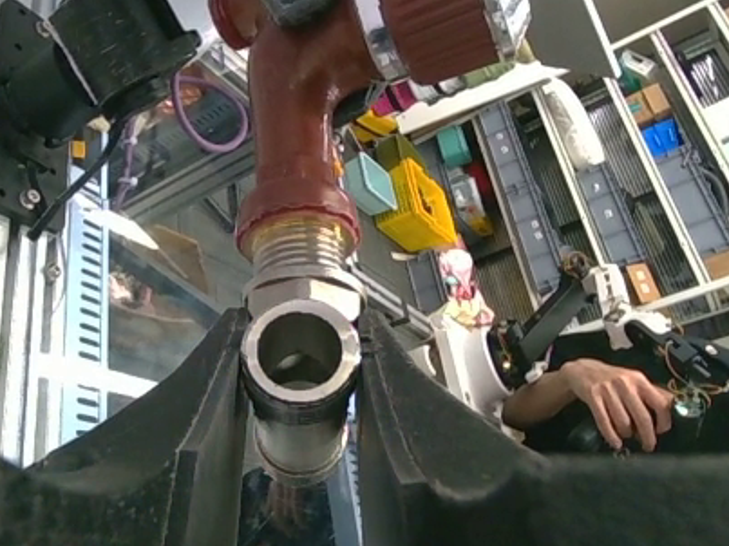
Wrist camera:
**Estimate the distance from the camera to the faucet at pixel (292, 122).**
About 0.166 m

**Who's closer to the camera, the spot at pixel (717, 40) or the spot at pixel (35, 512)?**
The spot at pixel (35, 512)

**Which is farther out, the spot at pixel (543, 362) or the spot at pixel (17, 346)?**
The spot at pixel (543, 362)

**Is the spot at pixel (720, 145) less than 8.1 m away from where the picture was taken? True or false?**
True

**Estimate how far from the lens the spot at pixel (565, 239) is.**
About 4.230 m

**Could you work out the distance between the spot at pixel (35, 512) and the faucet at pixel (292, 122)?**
About 0.134 m

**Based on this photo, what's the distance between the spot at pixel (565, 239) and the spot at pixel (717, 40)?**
About 1.440 m

